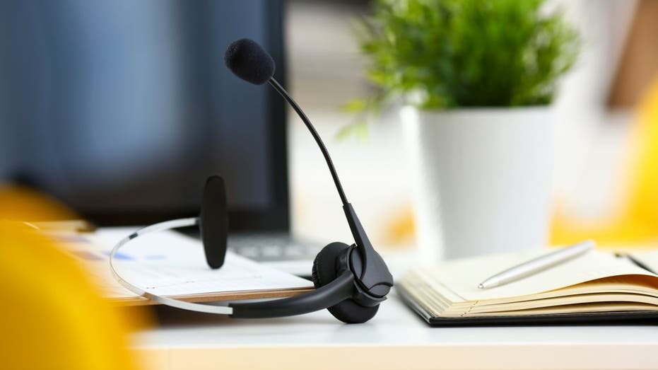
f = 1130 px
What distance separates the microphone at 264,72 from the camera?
around 75.5 centimetres
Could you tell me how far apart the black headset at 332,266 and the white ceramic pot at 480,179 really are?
around 29.4 centimetres
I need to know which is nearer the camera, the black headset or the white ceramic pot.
the black headset
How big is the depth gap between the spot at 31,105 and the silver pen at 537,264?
around 33.5 centimetres
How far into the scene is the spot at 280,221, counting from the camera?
around 119.7 centimetres
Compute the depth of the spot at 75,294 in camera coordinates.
around 43.8 centimetres
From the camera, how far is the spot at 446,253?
around 104.1 centimetres
